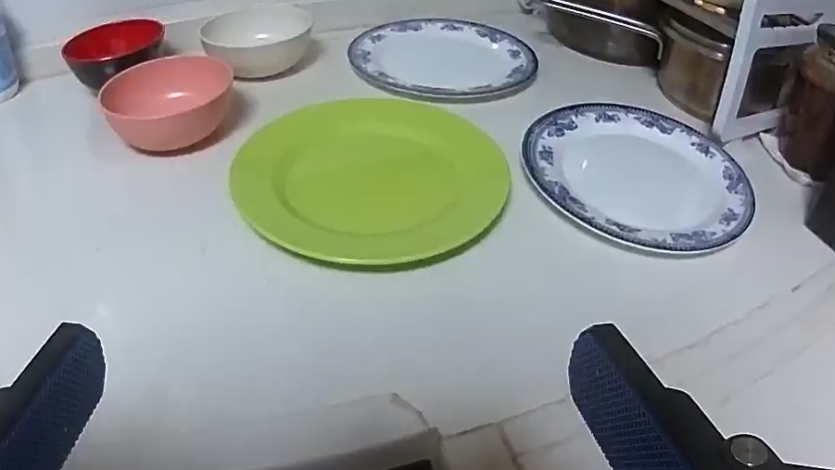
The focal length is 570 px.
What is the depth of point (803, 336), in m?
0.28
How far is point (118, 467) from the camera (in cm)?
25.5
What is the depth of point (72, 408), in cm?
8.8
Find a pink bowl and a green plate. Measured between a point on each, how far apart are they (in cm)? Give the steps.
Pink bowl: at (160, 124), depth ≈ 46.7 cm
Green plate: at (372, 183), depth ≈ 45.3 cm
Gap across the image ≈ 18.3 cm
Depth gap = 46.7 - 45.3 = 1.4 cm
Distance = sqrt(gap across the image^2 + depth gap^2) = sqrt(18.3^2 + 1.4^2) = 18.4 cm
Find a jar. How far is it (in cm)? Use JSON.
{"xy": [825, 86], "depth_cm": 38.7}
